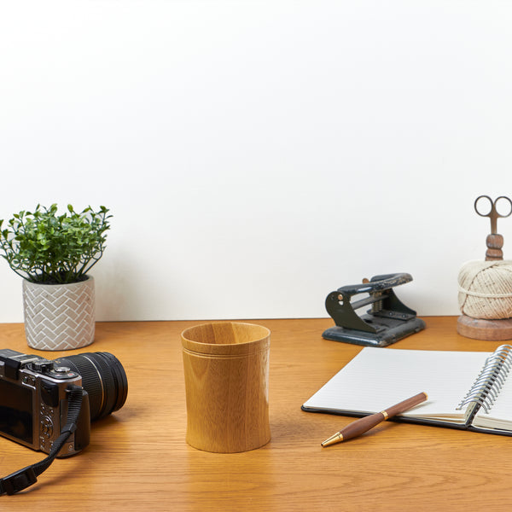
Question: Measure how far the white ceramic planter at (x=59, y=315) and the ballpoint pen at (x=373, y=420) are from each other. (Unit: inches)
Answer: about 16.8 in

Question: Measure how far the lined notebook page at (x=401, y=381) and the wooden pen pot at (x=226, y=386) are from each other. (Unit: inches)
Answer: about 9.1 in

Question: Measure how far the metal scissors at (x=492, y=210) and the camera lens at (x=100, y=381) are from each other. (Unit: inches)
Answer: about 21.9 in

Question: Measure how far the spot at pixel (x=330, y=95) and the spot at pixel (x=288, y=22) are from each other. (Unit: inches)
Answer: about 4.1 in

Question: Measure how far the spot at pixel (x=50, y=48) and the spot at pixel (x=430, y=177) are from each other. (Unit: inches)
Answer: about 20.2 in

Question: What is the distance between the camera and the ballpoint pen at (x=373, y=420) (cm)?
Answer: about 87.6 cm

